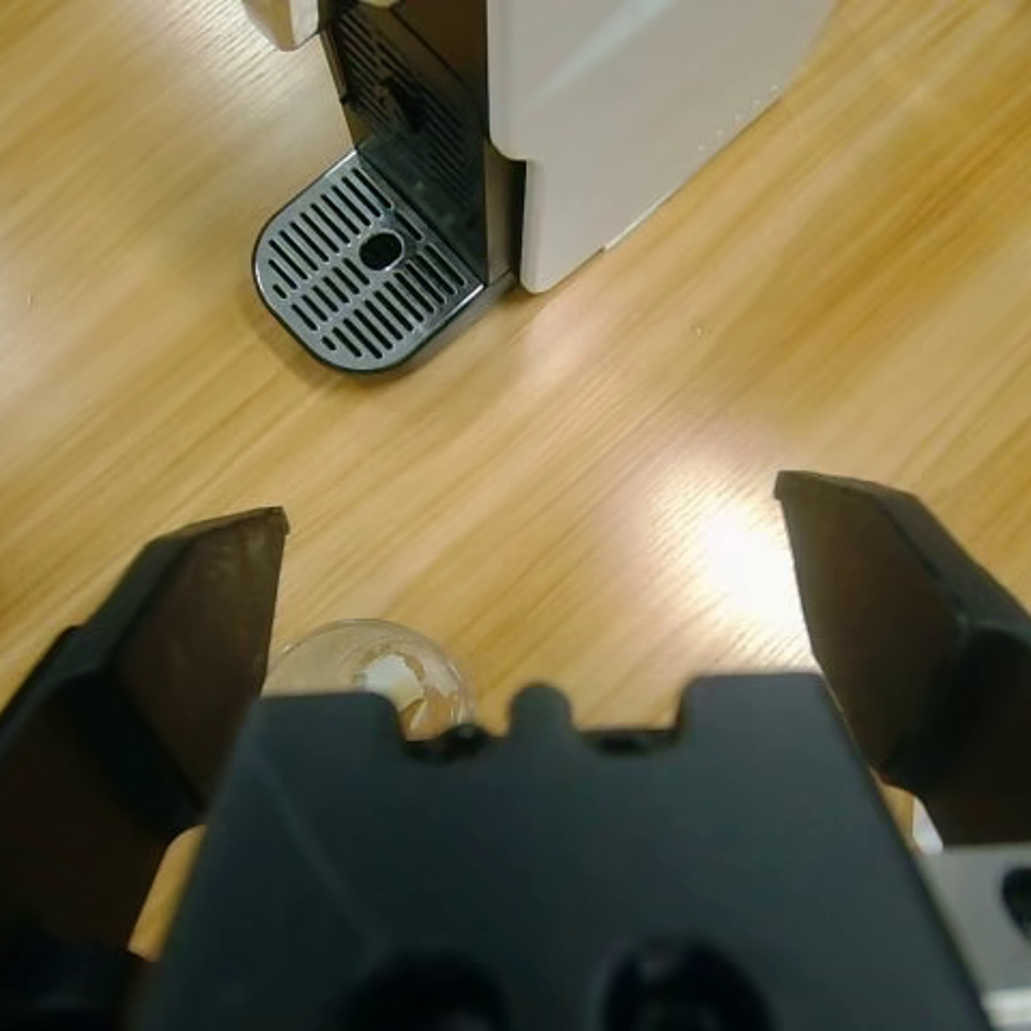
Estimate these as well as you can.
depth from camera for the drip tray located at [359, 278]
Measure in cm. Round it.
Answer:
In camera coordinates, the drip tray located at [359, 278] has a depth of 27 cm.
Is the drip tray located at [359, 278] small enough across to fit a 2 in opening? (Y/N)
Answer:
N.
